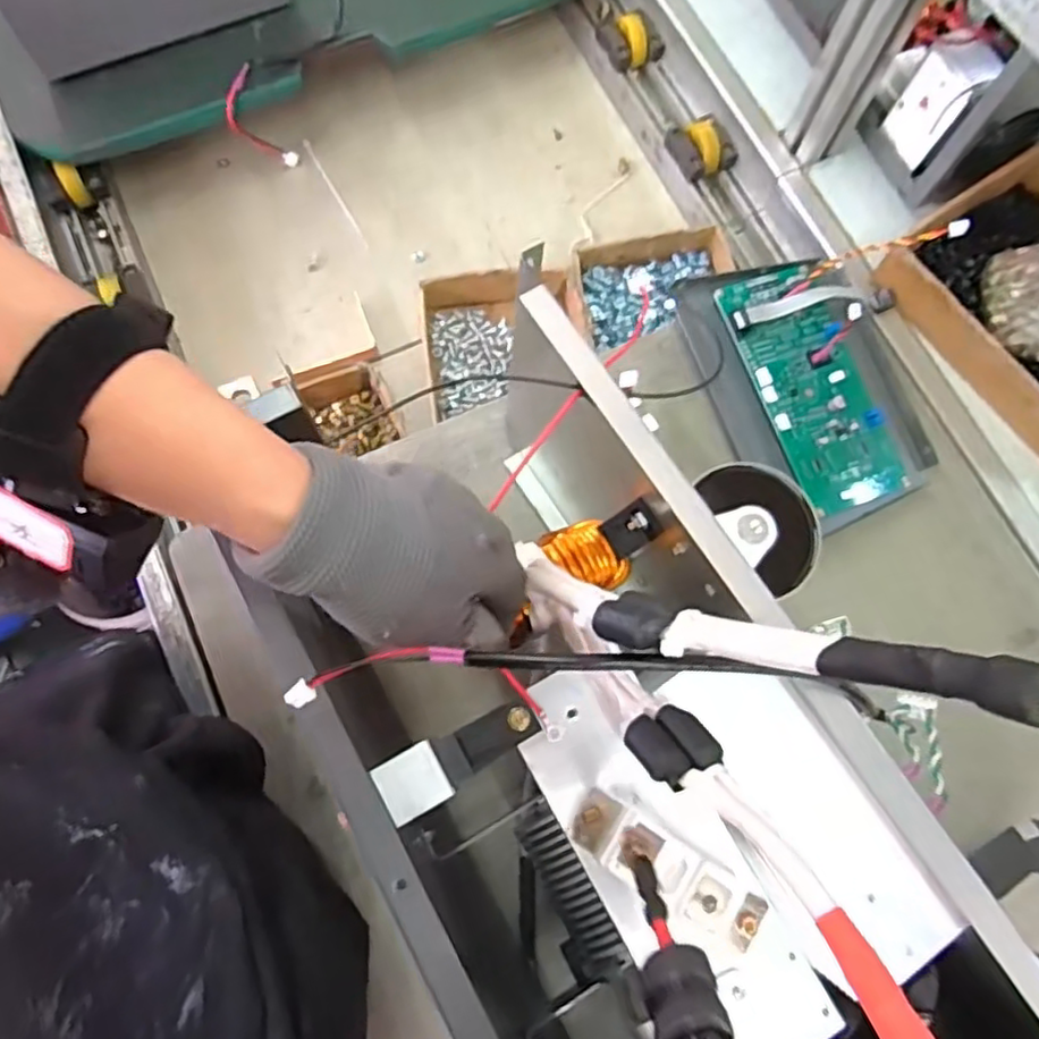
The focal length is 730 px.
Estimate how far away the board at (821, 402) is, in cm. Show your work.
Edges: (763, 271), (869, 511)
Physical size: about 20.5 cm
Size in pixels = sqrt((869 - 763)^2 + (511 - 271)^2) = 262 px
Distance = focal length * physical size / size in pixels = 730 * 20.5 / 262 = 57.1 cm
